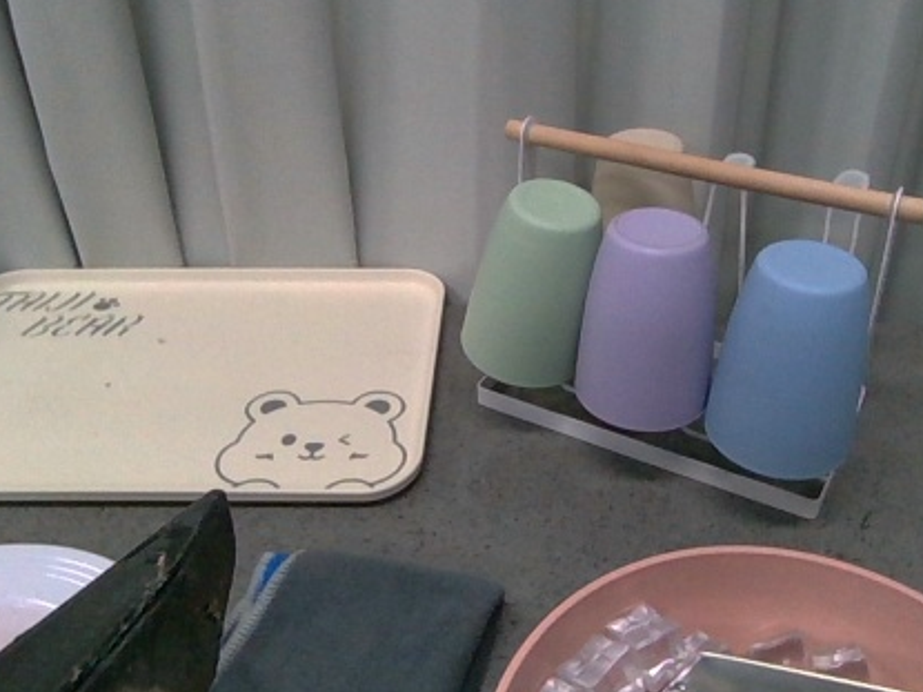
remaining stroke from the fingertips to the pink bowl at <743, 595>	17.3 cm
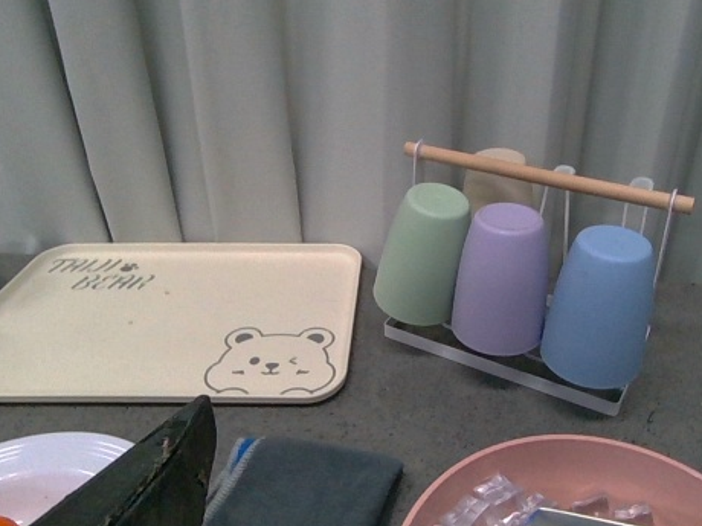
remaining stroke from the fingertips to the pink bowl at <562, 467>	17.2 cm
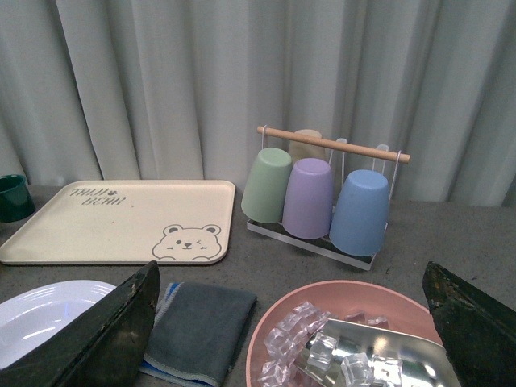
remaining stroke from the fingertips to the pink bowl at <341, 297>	17.4 cm
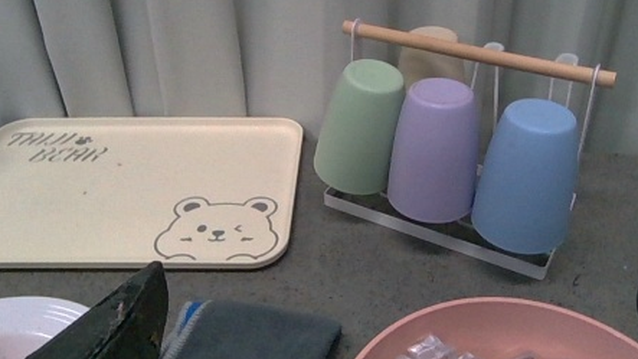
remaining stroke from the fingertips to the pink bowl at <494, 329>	17.2 cm
